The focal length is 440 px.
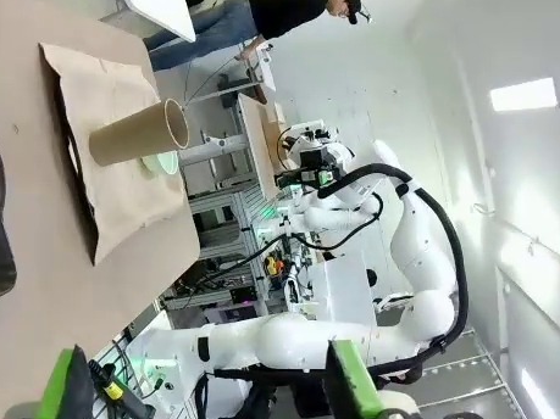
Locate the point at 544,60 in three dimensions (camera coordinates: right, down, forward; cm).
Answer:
(176.9, -98.8, 246.4)

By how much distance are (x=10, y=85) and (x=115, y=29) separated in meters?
0.442

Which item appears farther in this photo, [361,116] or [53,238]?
[361,116]

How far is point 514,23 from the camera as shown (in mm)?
2704

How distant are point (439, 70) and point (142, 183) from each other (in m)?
4.570

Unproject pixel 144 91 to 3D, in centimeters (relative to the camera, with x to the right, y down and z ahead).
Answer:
(-30.7, -27.4, 96.1)

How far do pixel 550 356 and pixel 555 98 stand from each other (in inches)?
77.11

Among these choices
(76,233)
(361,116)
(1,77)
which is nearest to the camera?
(1,77)

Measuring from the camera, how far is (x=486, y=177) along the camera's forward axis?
400.7cm

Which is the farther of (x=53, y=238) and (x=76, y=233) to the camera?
(x=76, y=233)

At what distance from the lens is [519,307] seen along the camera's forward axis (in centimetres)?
355.3

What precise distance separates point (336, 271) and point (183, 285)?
95.8 cm

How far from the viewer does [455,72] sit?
417.0cm

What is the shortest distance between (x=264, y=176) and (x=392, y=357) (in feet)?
5.320

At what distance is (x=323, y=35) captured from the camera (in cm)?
529.4

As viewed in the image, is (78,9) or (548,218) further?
(548,218)

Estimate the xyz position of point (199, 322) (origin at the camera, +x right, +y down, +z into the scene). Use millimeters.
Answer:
(-598, 848, 3208)

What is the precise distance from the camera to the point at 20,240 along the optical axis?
1.659 feet

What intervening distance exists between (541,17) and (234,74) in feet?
11.399

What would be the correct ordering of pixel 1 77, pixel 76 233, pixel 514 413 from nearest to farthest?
1. pixel 1 77
2. pixel 76 233
3. pixel 514 413

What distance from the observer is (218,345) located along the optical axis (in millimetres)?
965

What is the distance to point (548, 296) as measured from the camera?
9.677ft

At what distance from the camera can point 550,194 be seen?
2.779 m
